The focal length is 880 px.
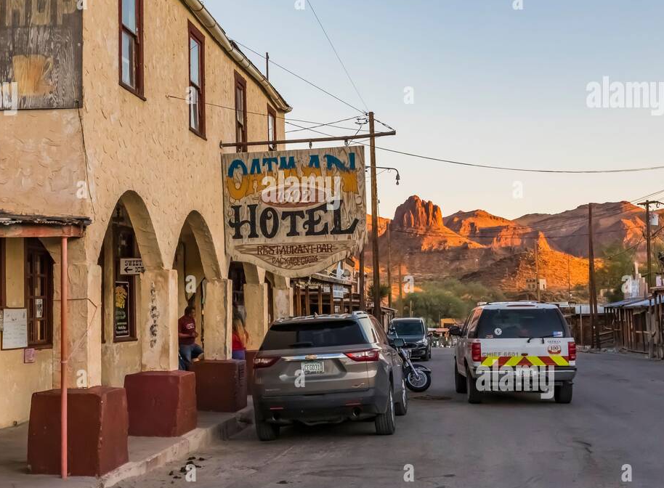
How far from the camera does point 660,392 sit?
19.7 m

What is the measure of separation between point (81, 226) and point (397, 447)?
4.90 m

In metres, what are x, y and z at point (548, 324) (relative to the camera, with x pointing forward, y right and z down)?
(16.30, 3.96, 1.48)

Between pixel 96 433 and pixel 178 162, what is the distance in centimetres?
638

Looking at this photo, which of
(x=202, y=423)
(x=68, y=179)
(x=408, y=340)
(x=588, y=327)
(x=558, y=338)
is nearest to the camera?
(x=68, y=179)

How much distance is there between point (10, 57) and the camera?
34.7 ft

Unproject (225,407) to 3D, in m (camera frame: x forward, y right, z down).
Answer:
(15.09, -1.83, 2.80)

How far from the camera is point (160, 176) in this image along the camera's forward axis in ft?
44.2

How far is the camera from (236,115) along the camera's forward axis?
63.8 ft

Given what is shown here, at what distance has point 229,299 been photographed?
1716 centimetres

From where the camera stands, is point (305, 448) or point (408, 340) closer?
point (305, 448)

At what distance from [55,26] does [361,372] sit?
5.94 meters

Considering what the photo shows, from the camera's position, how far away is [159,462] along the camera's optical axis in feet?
34.0

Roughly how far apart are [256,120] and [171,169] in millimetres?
7647

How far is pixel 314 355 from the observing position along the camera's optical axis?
1198 centimetres

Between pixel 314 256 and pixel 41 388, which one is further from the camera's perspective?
pixel 314 256

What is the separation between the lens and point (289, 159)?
54.0 ft

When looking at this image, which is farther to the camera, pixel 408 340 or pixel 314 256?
pixel 408 340

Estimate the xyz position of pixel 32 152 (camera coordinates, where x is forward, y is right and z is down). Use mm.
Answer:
(10450, -3604, -1096)

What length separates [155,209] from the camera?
13179 millimetres

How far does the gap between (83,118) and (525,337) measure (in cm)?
931

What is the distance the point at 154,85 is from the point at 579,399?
10.5m

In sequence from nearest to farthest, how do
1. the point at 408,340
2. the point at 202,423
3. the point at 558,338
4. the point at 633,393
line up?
the point at 202,423 → the point at 558,338 → the point at 633,393 → the point at 408,340
